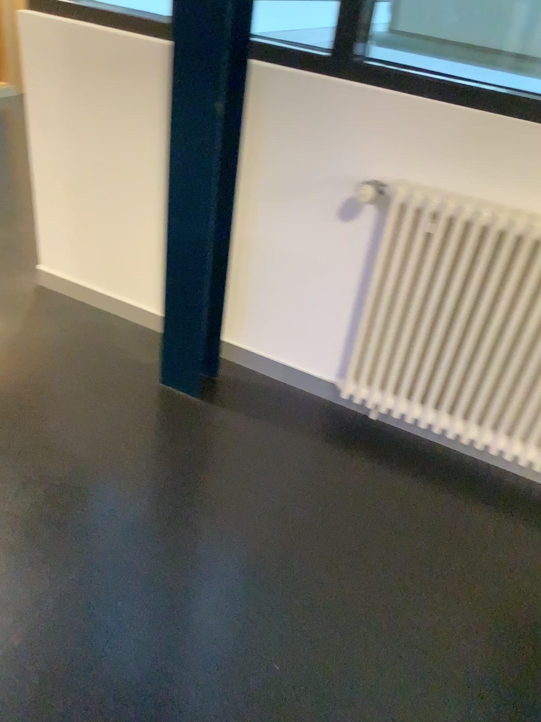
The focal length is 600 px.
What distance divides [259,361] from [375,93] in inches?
41.1

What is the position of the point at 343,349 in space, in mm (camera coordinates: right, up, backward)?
(260, 12, -2098)

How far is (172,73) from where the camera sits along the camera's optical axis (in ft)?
5.95

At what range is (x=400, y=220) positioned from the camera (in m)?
1.76

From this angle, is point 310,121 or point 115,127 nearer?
point 310,121

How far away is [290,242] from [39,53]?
1.11 meters

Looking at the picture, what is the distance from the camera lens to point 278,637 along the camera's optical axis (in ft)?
4.66

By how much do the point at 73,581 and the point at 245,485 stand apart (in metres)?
0.55

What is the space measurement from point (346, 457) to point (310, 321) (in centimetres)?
49

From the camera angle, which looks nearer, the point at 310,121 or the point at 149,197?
the point at 310,121

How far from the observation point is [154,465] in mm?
1813

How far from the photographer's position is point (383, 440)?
2.08m

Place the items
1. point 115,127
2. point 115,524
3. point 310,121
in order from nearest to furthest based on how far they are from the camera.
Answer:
point 115,524, point 310,121, point 115,127

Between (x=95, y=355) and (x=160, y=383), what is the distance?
31 centimetres

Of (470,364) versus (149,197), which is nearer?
(470,364)

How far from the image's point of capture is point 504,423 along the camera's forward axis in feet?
6.09

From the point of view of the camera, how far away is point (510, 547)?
1751mm

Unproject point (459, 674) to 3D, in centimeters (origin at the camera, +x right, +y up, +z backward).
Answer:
(44, -75, -140)

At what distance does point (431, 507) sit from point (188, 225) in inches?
45.0

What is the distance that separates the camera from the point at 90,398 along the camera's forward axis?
2.03 meters

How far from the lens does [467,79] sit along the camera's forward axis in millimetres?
1644

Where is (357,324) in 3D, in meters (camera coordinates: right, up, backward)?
(0.30, 0.10, -2.00)

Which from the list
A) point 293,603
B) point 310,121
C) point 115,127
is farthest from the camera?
point 115,127
